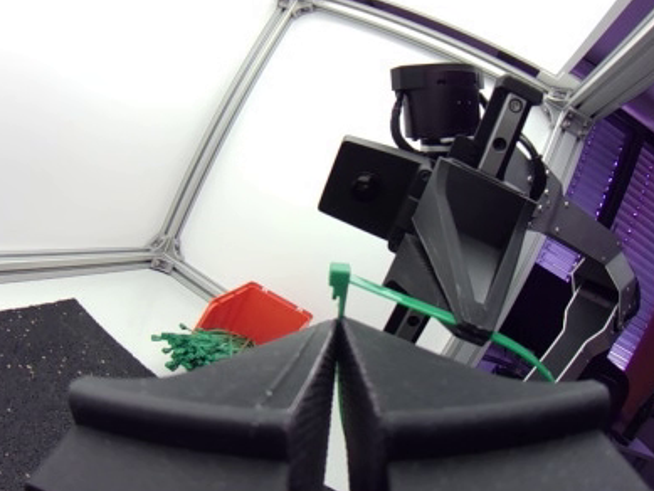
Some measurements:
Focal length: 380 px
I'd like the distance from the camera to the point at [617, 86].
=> 47.9 cm
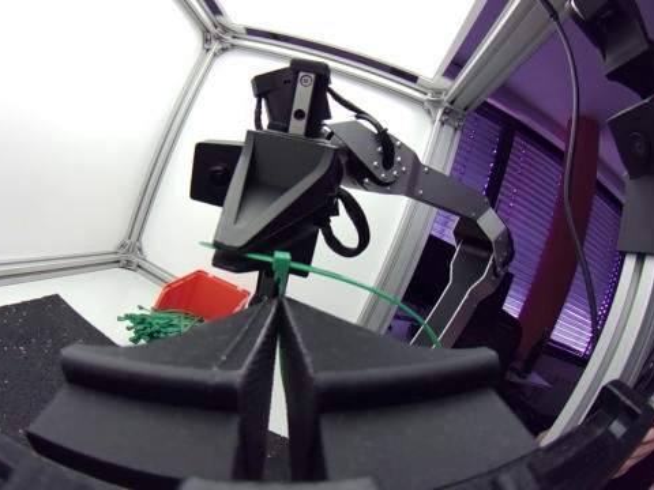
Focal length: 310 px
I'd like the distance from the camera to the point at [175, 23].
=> 58.7 cm
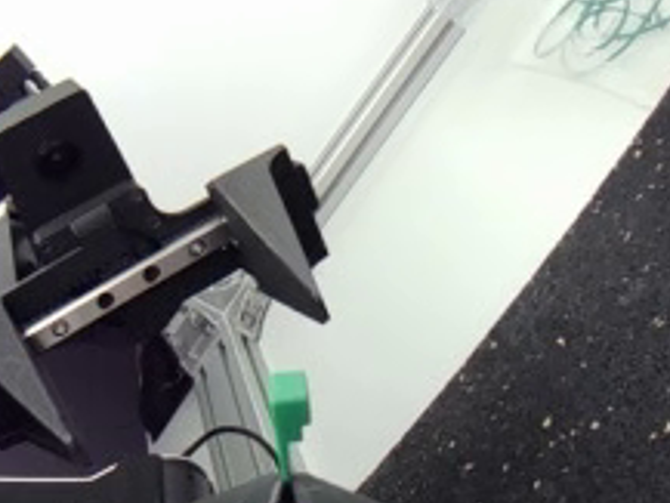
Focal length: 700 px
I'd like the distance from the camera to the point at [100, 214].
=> 25.0 cm
